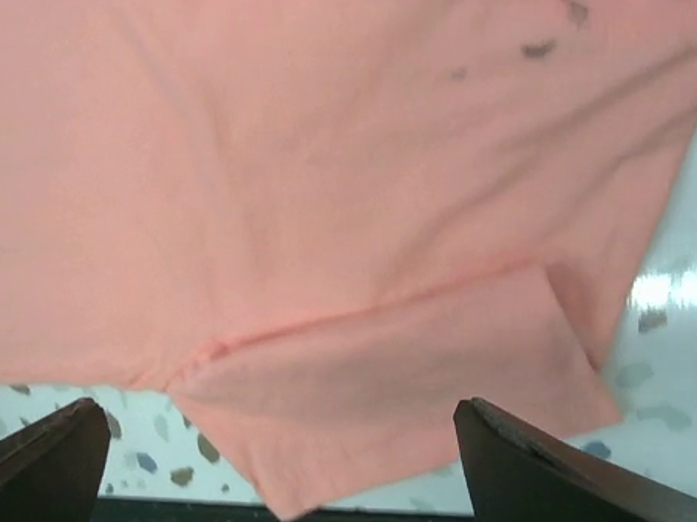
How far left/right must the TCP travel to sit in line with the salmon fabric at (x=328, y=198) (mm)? right 21
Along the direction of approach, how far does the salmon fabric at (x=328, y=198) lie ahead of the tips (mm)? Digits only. 141
